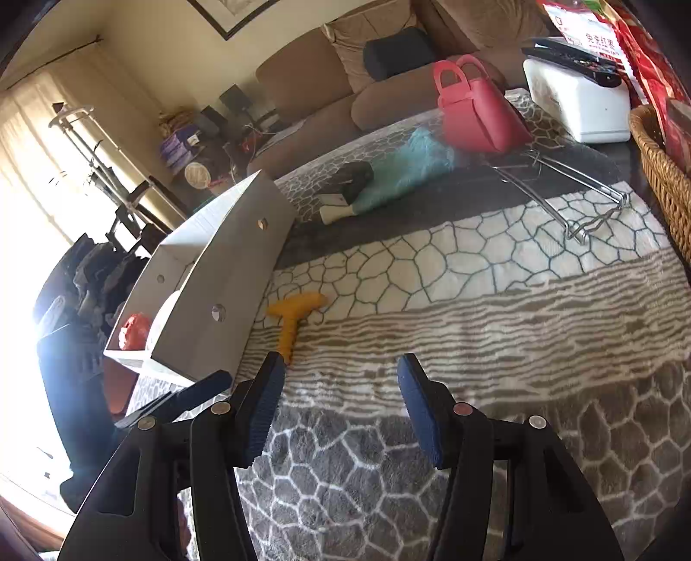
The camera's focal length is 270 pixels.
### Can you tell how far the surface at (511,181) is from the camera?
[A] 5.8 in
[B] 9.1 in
B

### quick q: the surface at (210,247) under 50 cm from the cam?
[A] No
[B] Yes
B

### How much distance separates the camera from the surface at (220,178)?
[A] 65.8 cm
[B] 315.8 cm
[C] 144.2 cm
C

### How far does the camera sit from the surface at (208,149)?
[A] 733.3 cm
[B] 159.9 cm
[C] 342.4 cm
B

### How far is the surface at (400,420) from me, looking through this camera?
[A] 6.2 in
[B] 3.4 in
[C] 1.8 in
A

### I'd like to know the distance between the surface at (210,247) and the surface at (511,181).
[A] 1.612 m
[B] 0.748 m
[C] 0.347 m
C

